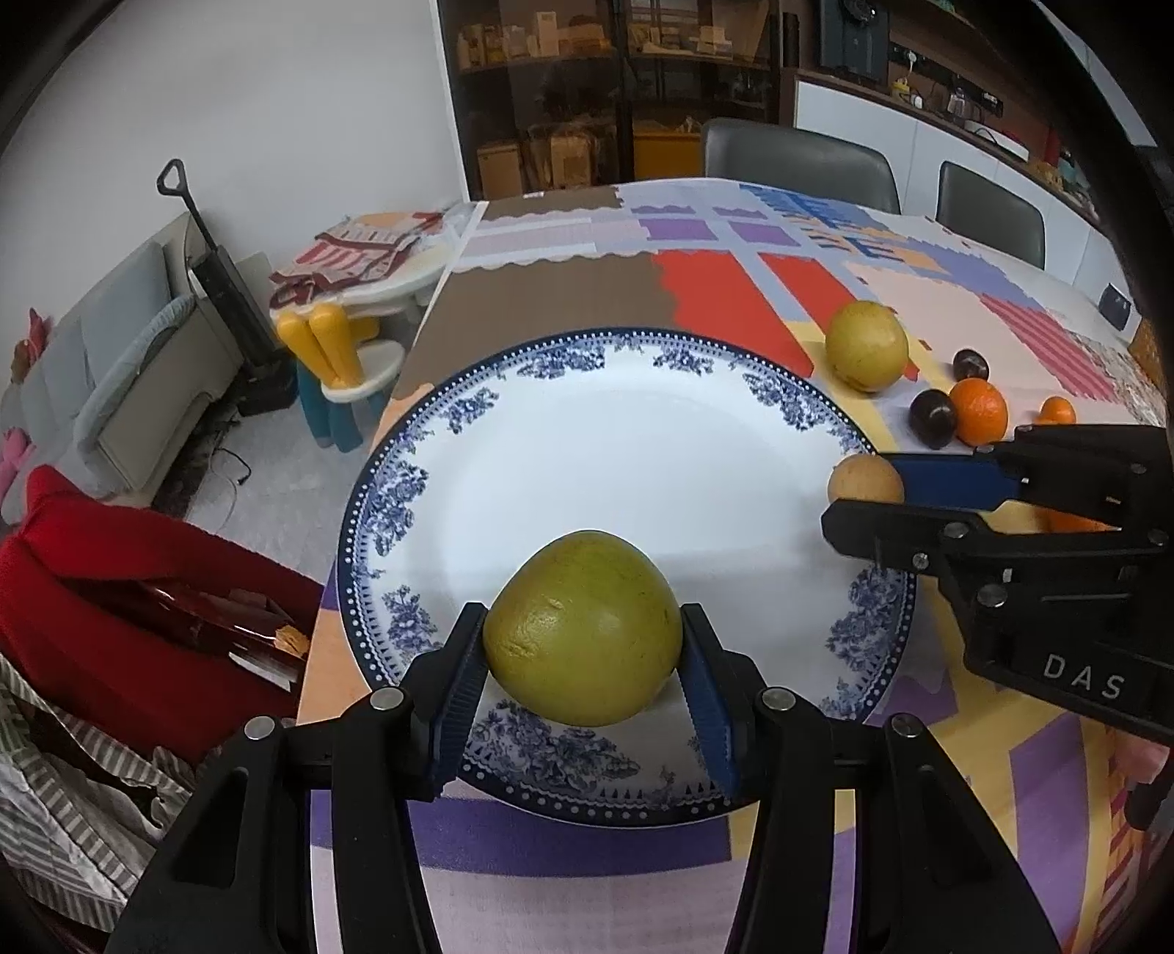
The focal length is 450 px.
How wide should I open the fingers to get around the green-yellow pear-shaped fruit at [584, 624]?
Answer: approximately 0.042 meters
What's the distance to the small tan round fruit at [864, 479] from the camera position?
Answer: approximately 0.118 meters
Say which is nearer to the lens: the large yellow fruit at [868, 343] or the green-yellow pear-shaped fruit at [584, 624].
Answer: the green-yellow pear-shaped fruit
